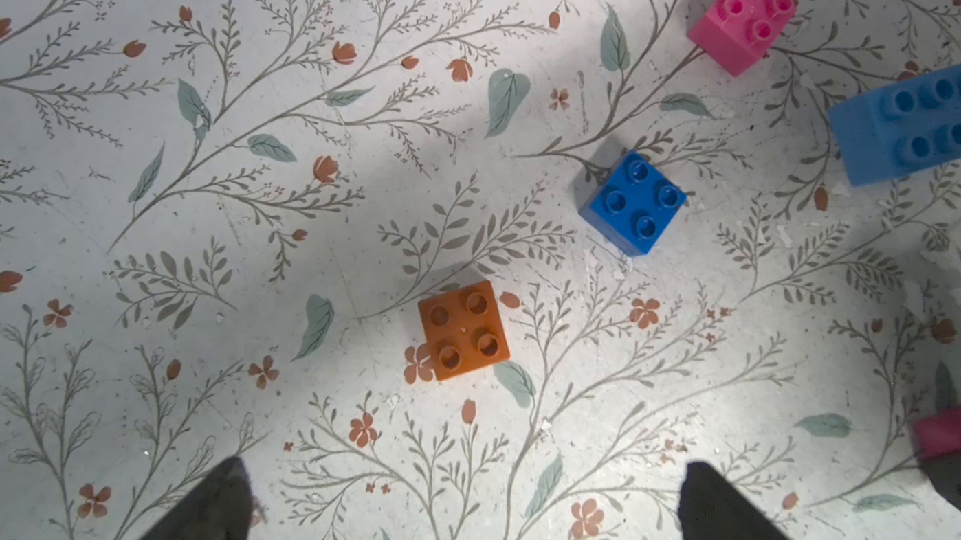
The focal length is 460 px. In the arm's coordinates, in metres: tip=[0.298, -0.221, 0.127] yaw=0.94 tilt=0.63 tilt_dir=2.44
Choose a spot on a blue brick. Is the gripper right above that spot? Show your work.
Blue brick: at (633, 201)
Where the gripper would land: (466, 388)
Error right in the picture ≈ 0.070 m
Error up in the picture ≈ 0.075 m
Picture right, in the arm's axes = (cos(yaw), sin(yaw)) = (cos(0.94), sin(0.94)) = (0.590, 0.808)
Picture up, in the arm's axes = (-sin(yaw), cos(yaw)) = (-0.808, 0.590)
Move = error right * picture right + error up * picture up = 0.070 * (0.590, 0.808) + 0.075 * (-0.808, 0.590) = (-0.019, 0.101) m
Target = tip + move = (0.298, -0.221) + (-0.019, 0.101) = (0.279, -0.120) m
Length of the move = sqrt((-0.019)^2 + 0.101^2) = 0.103 m
Lined up (within 0.02 m)? 0.103 >= 0.02, so no
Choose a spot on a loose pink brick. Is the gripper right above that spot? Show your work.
Loose pink brick: at (743, 18)
Where the gripper would land: (466, 388)
Error right in the picture ≈ 0.126 m
Error up in the picture ≈ 0.155 m
Picture right, in the arm's axes = (cos(yaw), sin(yaw)) = (cos(0.94), sin(0.94)) = (0.590, 0.808)
Picture up, in the arm's axes = (-sin(yaw), cos(yaw)) = (-0.808, 0.590)
Move = error right * picture right + error up * picture up = 0.126 * (0.590, 0.808) + 0.155 * (-0.808, 0.590) = (-0.051, 0.193) m
Target = tip + move = (0.298, -0.221) + (-0.051, 0.193) = (0.247, -0.028) m
Length of the move = sqrt((-0.051)^2 + 0.193^2) = 0.200 m
Lined up (within 0.02 m)? 0.200 >= 0.02, so no
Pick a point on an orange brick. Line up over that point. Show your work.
Orange brick: at (464, 329)
Where the gripper would land: (466, 388)
Error right in the picture ≈ -0.002 m
Error up in the picture ≈ 0.025 m
Picture right, in the arm's axes = (cos(yaw), sin(yaw)) = (cos(0.94), sin(0.94)) = (0.590, 0.808)
Picture up, in the arm's axes = (-sin(yaw), cos(yaw)) = (-0.808, 0.590)
Move = error right * picture right + error up * picture up = -0.002 * (0.590, 0.808) + 0.025 * (-0.808, 0.590) = (-0.021, 0.013) m
Target = tip + move = (0.298, -0.221) + (-0.021, 0.013) = (0.277, -0.208) m
Length of the move = sqrt((-0.021)^2 + 0.013^2) = 0.025 m
Lined up to begin with (within 0.02 m)? 0.025 >= 0.02, so no
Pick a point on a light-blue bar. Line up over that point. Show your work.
Light-blue bar: at (942, 118)
Where the gripper would land: (466, 388)
Error right in the picture ≈ 0.171 m
Error up in the picture ≈ 0.096 m
Picture right, in the arm's axes = (cos(yaw), sin(yaw)) = (cos(0.94), sin(0.94)) = (0.590, 0.808)
Picture up, in the arm's axes = (-sin(yaw), cos(yaw)) = (-0.808, 0.590)
Move = error right * picture right + error up * picture up = 0.171 * (0.590, 0.808) + 0.096 * (-0.808, 0.590) = (0.023, 0.195) m
Target = tip + move = (0.298, -0.221) + (0.023, 0.195) = (0.321, -0.026) m
Length of the move = sqrt(0.023^2 + 0.195^2) = 0.196 m
Lined up to begin with (within 0.02 m)? 0.196 >= 0.02, so no
